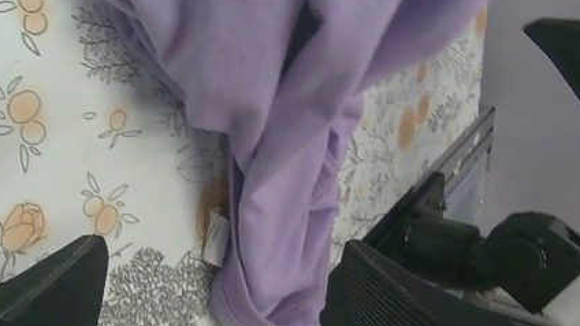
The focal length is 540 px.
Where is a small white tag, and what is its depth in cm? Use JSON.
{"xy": [218, 228], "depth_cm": 27.9}
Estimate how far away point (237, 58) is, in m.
0.195
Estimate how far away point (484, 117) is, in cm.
68.3
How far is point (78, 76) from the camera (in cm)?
20.2
